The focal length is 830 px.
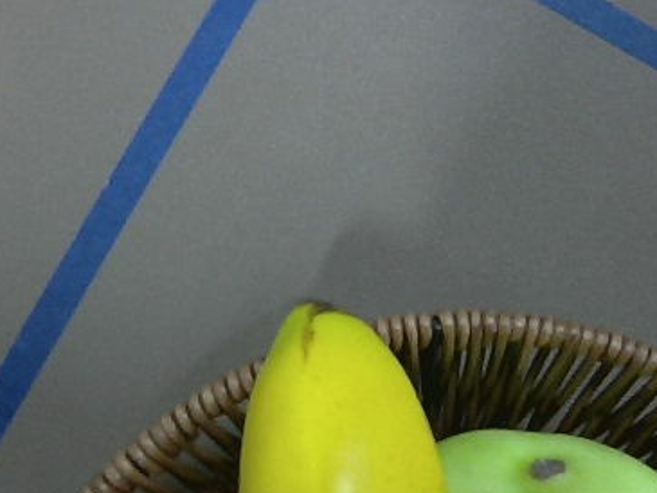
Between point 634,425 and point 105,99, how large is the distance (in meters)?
0.163

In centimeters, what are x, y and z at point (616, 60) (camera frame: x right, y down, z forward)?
(8.1, -5.3, 23.5)

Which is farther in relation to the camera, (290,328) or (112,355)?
(112,355)

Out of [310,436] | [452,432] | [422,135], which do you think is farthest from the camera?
[422,135]

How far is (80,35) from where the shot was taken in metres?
0.229

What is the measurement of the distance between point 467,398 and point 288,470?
0.245 ft

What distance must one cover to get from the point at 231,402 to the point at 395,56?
0.352 feet

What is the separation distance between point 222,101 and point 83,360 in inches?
3.17

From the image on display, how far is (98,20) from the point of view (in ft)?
0.753

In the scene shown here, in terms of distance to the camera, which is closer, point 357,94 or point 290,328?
point 290,328

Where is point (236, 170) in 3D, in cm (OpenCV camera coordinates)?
(-2.5, -2.1, 23.0)

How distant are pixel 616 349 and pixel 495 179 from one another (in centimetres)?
6.5

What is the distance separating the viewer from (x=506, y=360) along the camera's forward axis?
0.195 metres

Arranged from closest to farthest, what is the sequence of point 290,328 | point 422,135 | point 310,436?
1. point 310,436
2. point 290,328
3. point 422,135

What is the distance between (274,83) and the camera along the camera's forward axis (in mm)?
231

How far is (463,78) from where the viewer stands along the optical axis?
9.17 inches

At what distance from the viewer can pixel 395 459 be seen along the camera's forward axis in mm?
142

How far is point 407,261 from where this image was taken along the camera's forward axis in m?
0.231

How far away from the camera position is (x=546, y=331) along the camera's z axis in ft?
0.614

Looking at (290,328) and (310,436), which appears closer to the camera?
(310,436)

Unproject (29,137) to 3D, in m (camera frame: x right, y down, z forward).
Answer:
(-0.082, -0.030, 0.228)

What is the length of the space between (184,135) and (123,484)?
9.5 centimetres

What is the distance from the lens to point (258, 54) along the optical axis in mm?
231
